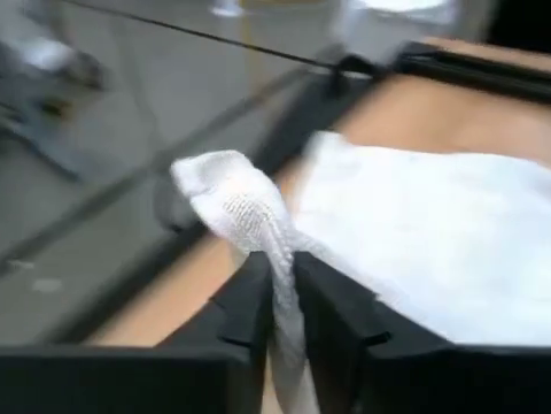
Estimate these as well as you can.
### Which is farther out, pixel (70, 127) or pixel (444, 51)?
Pixel (70, 127)

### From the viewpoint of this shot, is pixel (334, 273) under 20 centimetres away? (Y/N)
Y

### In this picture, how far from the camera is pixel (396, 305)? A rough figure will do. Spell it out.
Twenty-eight centimetres

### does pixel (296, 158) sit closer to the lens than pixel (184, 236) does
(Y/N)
N

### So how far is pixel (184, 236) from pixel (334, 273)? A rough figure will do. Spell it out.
Twenty-five centimetres

